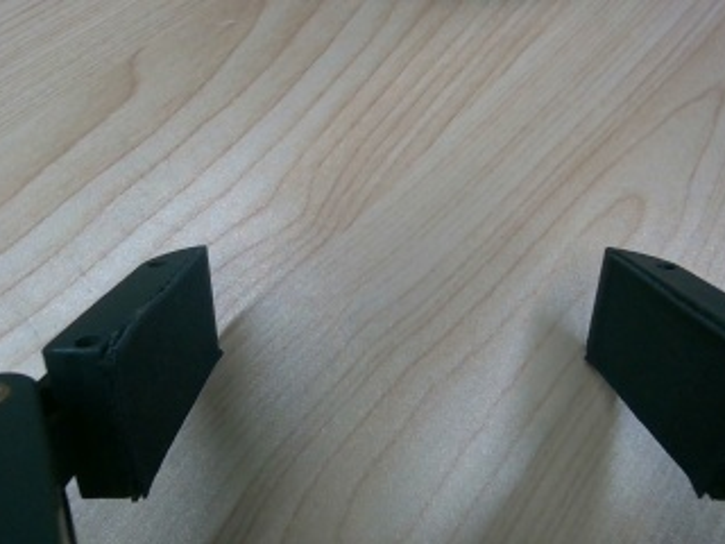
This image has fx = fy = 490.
**Question:** please estimate depth for pixel x=372, y=479
Tell me briefly.
**Answer:** It's roughly 9.2 centimeters from the lens.

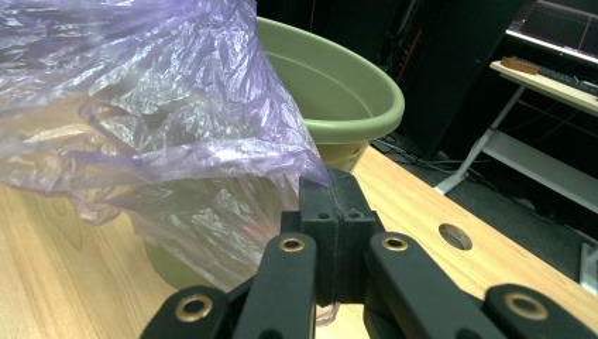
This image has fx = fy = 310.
**Question:** please estimate depth for pixel x=363, y=41
Tell me briefly.
**Answer:** It's roughly 156.4 centimeters from the lens.

